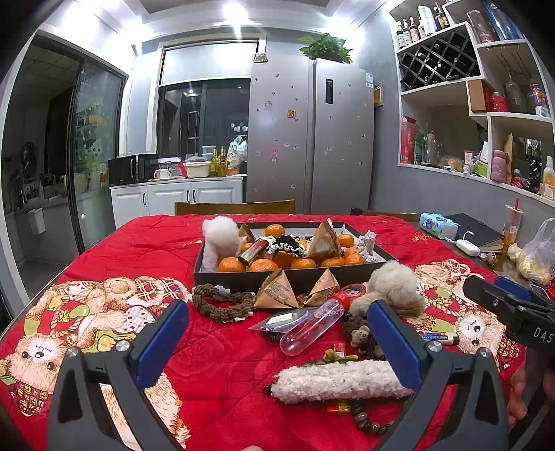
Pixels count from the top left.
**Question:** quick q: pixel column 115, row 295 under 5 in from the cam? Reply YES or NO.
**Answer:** NO.

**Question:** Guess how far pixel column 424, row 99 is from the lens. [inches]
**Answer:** 34.3 in.

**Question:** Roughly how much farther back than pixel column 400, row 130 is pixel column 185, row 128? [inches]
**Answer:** 30.8 in.

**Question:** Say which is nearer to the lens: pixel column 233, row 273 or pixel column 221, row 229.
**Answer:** Pixel column 233, row 273.

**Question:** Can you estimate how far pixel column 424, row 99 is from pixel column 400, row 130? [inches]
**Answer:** 11.5 in.

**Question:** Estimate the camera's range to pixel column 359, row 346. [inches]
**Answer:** 7.0 in.

